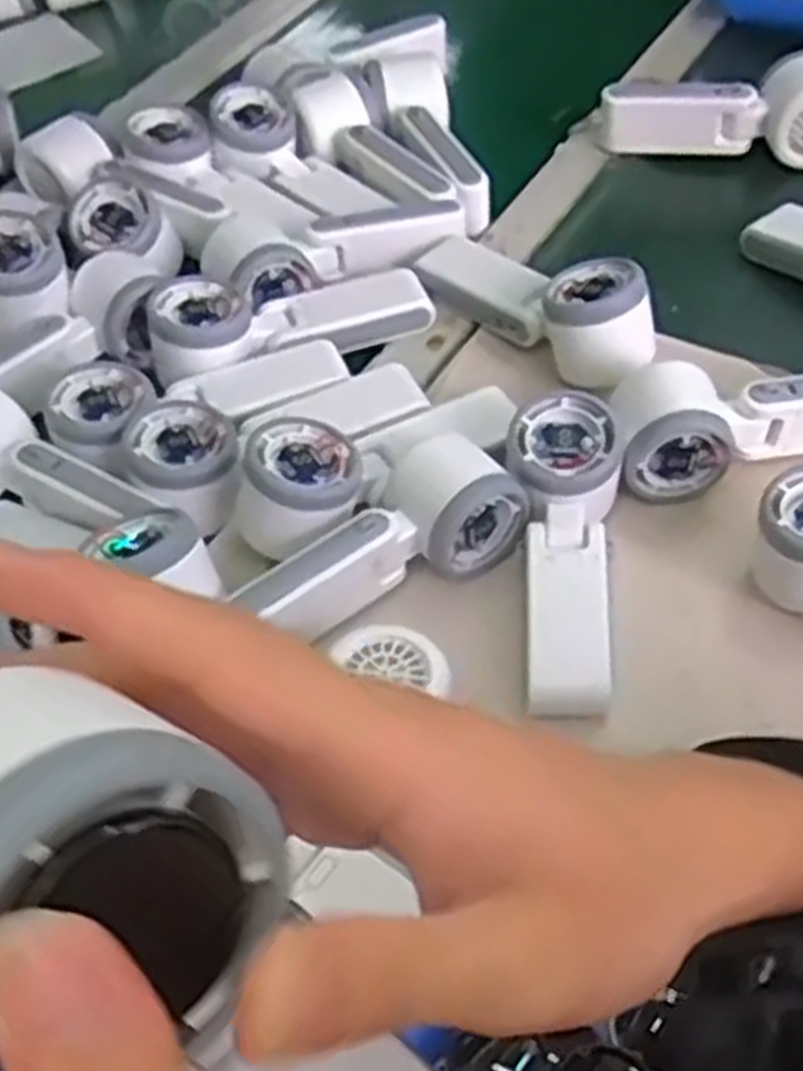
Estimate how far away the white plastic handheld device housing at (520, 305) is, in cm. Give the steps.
Edges: (413, 271), (651, 302)
Physical size ≈ 14.1 cm
Apparent size = √((651 - 413)² + (302 - 271)²) = 240 px
Focal length ≈ 1060 px
Distance from the camera = focal length · physical size / apparent size = 1060 · 14.1 / 240 = 62.3 cm
